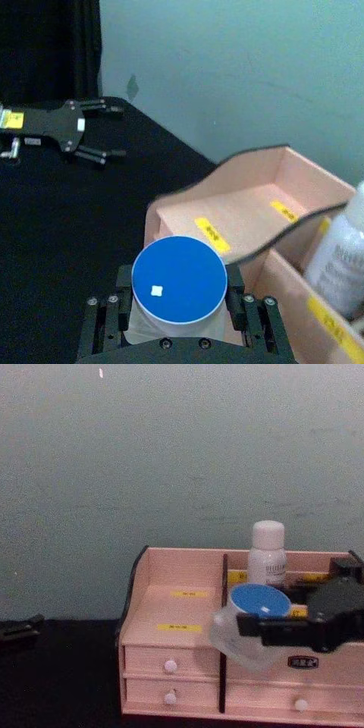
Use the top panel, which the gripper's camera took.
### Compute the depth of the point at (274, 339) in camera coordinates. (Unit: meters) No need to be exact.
0.12 m.

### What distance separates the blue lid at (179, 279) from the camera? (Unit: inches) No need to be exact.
6 in.

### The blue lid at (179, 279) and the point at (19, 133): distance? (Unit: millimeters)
288 mm.

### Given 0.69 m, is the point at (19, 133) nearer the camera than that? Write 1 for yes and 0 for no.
1

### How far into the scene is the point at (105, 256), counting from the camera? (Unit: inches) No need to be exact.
15 in.

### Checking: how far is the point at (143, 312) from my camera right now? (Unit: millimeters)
140 mm.

